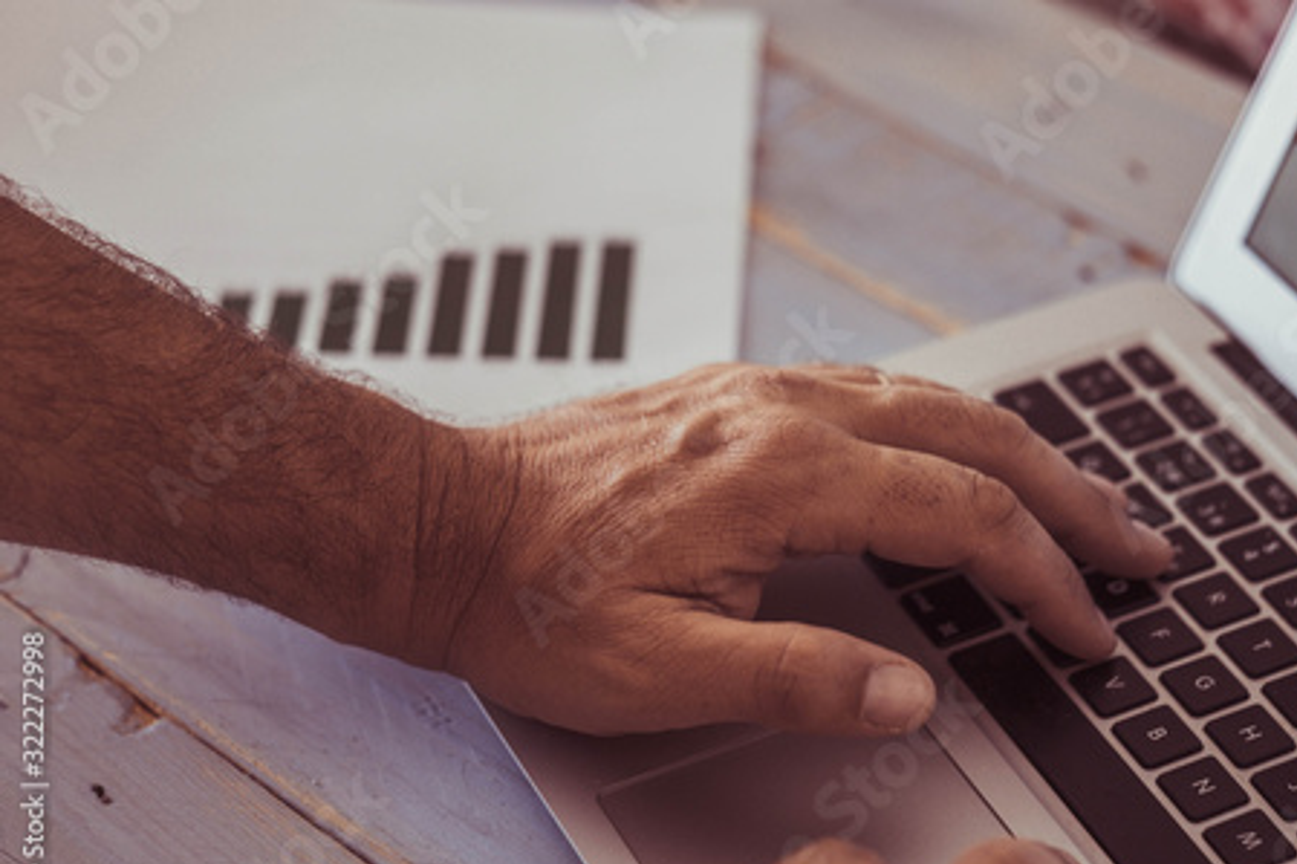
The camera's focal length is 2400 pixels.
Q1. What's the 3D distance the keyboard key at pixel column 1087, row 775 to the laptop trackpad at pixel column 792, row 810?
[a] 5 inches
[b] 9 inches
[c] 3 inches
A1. [c] 3 inches

